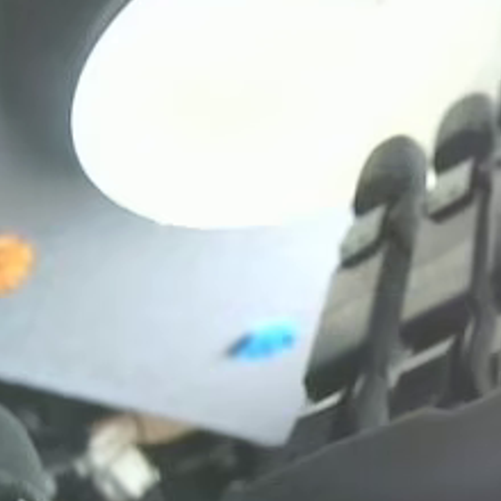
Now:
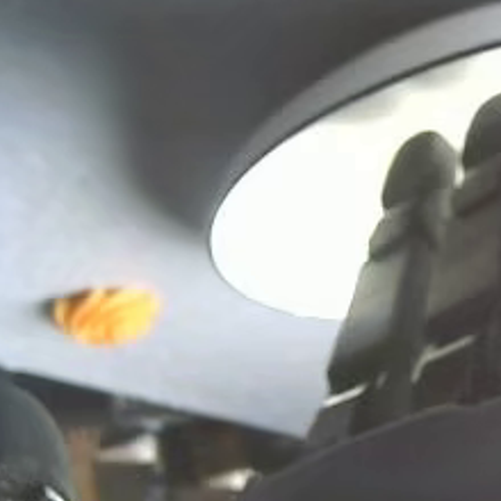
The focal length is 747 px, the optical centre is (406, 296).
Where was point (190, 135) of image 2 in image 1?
[40, 47]
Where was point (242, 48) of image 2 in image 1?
out of view
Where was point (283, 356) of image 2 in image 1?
[163, 315]
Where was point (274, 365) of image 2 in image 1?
[156, 328]
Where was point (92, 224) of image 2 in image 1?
out of view
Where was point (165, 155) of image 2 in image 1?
[20, 71]
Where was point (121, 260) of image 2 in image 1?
out of view
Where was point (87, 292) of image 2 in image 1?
out of view
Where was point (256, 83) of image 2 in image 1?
out of view
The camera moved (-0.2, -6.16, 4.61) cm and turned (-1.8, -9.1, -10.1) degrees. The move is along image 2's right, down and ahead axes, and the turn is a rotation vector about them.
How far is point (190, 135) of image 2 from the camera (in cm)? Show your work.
In image 1: (40, 47)
Lens distortion: small
With the camera's turn undone = (40, 47) rotated by (1.8, 9.1, 10.1) degrees = (221, -12)
Disparity in y = -12 - 135 = -147 px
Pixels from centre = -12 - 296 = -308 px
Depth = (focal length * move down - pixels from centre * move ahead) / disparity = (747 * (-6.16) - (-308) * 4.61) / (-147) = (-4601.52 - (-1419.88)) / (-147) = -3181.64 / (-147) = 21.6 cm
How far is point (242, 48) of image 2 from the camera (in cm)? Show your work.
In image 1: out of view, so can't triangulate
Depth: about 18.6 cm
